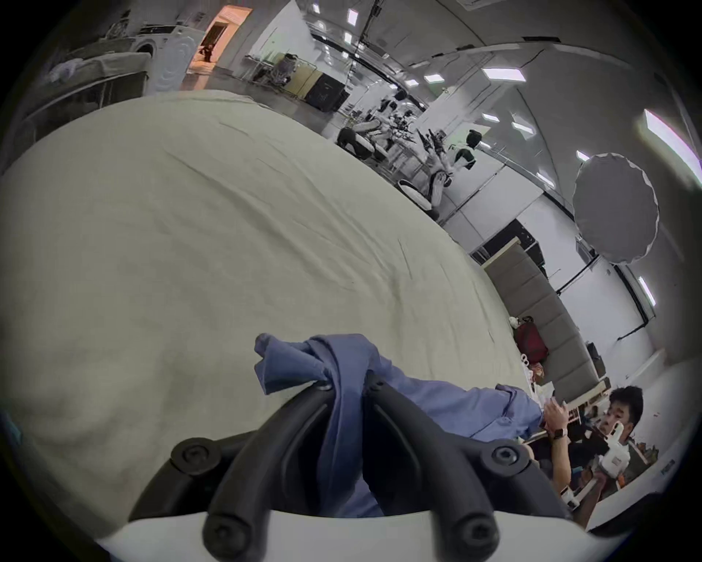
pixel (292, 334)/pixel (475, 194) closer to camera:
Pixel (292, 334)
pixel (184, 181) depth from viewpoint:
185 millimeters
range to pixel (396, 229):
534 millimeters
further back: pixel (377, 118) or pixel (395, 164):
Pixel (395, 164)
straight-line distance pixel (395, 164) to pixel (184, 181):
4623 millimeters
